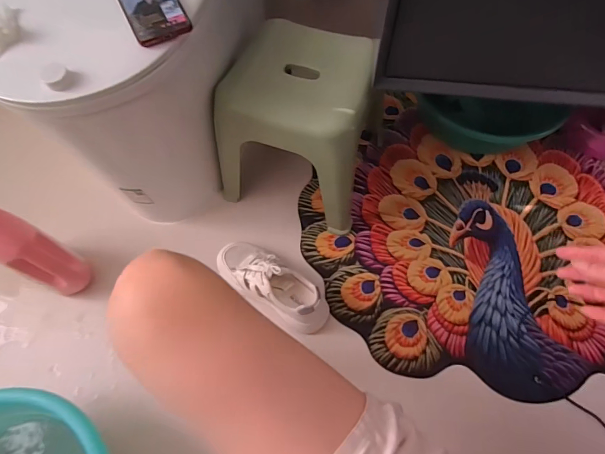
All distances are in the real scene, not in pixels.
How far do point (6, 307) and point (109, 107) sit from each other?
1.827 ft

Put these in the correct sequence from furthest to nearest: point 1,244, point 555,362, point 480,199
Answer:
1. point 480,199
2. point 555,362
3. point 1,244

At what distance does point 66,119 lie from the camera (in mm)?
571

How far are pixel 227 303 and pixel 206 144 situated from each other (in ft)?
1.722

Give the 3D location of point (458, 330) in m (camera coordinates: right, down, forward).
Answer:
(0.317, 0.208, 0.753)

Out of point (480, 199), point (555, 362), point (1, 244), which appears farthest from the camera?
point (480, 199)

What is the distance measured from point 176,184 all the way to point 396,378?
23.43 inches

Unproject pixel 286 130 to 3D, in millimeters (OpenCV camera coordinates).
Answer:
(-26, -164, 629)

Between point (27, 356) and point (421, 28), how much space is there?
115.1 cm

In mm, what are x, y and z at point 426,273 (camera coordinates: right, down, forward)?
(272, 100, 809)

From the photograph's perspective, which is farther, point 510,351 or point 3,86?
point 510,351

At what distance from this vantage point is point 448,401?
0.694 metres

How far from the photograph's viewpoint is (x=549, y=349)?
2.402 ft

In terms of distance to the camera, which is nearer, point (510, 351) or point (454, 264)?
point (510, 351)

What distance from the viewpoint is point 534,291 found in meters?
0.774

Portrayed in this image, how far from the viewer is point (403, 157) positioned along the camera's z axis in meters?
0.950

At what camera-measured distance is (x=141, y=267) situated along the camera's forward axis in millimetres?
321

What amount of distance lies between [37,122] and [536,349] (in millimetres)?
941

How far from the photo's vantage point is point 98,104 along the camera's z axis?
1.894ft

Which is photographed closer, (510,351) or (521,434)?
(521,434)

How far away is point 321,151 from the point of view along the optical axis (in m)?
0.630

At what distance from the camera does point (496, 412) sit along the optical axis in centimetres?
68.2

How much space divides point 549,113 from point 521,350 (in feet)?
1.906
